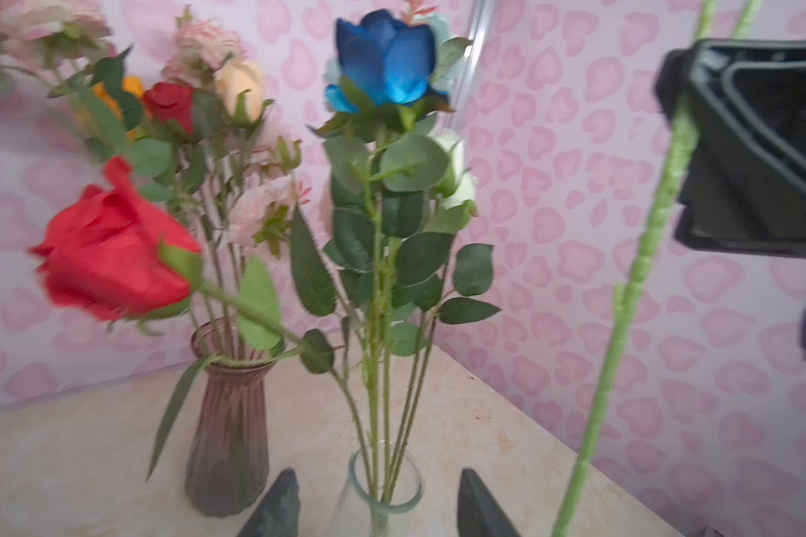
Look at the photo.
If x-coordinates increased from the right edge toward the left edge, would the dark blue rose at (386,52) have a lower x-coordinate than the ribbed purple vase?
yes
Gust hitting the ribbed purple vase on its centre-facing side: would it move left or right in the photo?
left
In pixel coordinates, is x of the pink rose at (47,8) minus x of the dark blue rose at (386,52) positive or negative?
negative
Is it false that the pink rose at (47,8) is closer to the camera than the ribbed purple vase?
no
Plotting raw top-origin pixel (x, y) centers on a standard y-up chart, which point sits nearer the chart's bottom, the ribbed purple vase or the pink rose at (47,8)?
the pink rose
